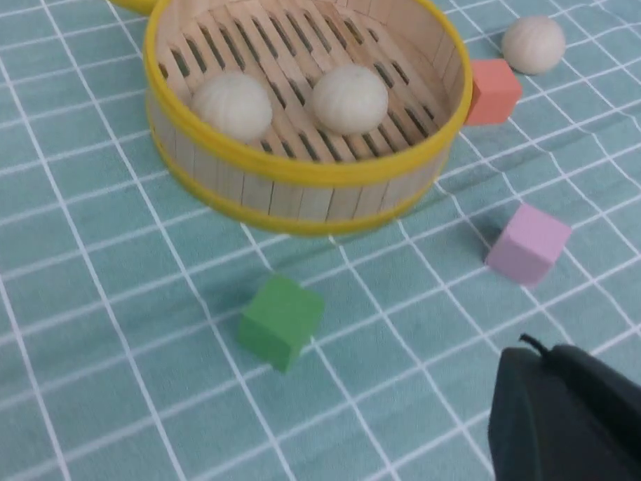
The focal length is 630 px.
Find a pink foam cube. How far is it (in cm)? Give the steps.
Location: (529, 247)
Opposite edges: (509, 277), (548, 214)
Apparent size = sqrt((548 - 509)^2 + (277 - 214)^2) = 74 px
Physical size ≈ 4.6 cm
Depth = focal length * physical size / apparent size = 630 * 4.6 / 74 = 39.2 cm
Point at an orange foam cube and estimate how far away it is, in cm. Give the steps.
Location: (494, 97)
Opposite edges: (491, 124), (499, 59)
Apparent size = sqrt((499 - 491)^2 + (124 - 59)^2) = 65 px
Physical size ≈ 4.9 cm
Depth = focal length * physical size / apparent size = 630 * 4.9 / 65 = 47.5 cm
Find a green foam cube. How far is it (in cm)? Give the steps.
Location: (282, 313)
Opposite edges: (256, 354), (302, 288)
Apparent size = sqrt((302 - 256)^2 + (354 - 288)^2) = 80 px
Physical size ≈ 4.5 cm
Depth = focal length * physical size / apparent size = 630 * 4.5 / 80 = 35.4 cm
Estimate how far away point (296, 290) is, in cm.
34.4
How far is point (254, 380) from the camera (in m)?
0.345
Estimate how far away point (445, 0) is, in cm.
58.5
